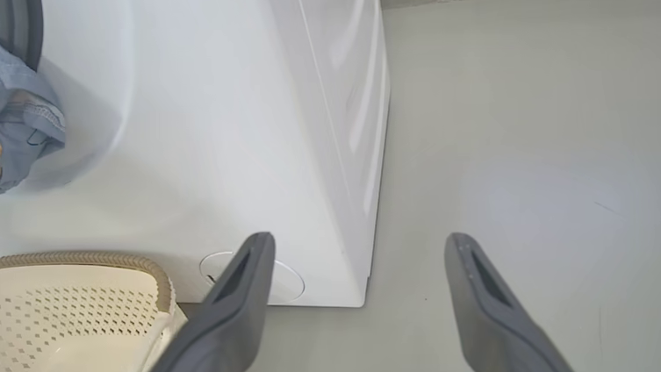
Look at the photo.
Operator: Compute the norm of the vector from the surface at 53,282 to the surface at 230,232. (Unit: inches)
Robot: 9
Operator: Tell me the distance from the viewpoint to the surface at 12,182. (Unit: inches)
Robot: 11
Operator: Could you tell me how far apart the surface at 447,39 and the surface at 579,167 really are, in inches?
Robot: 15
